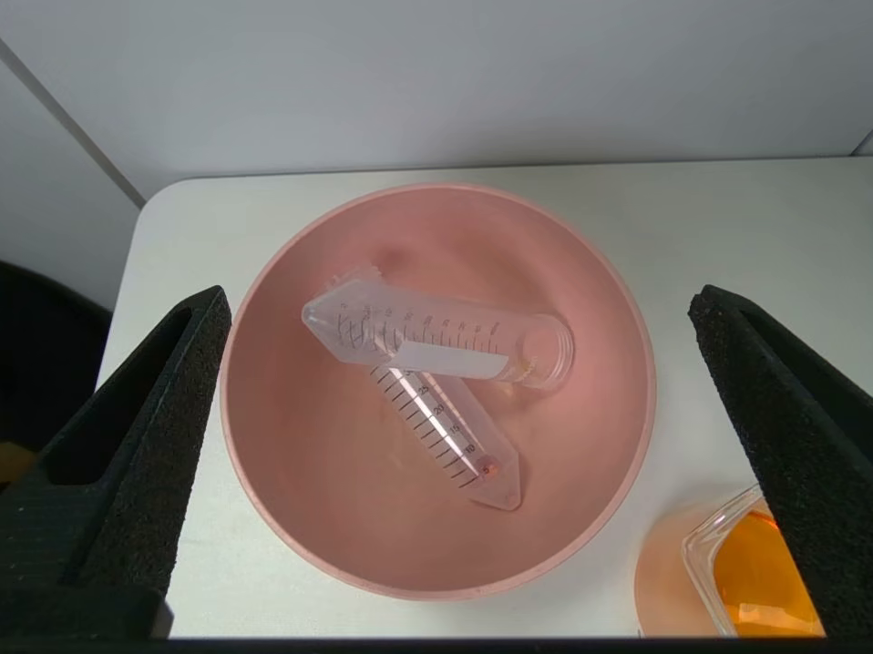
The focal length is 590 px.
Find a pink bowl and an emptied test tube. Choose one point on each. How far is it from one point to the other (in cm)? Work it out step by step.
Pink bowl: pixel (350, 493), depth: about 24.0 cm
Emptied test tube: pixel (463, 443), depth: about 22.6 cm
Gap in the image plane: about 5.1 cm
Depth gap = 24.0 - 22.6 = 1.4 cm
Distance = sqrt(gap in the image plane^2 + depth gap^2) = sqrt(5.1^2 + 1.4^2) = 5.3 cm
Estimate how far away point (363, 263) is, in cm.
25.3
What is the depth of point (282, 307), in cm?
23.6
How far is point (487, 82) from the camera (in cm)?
26.6
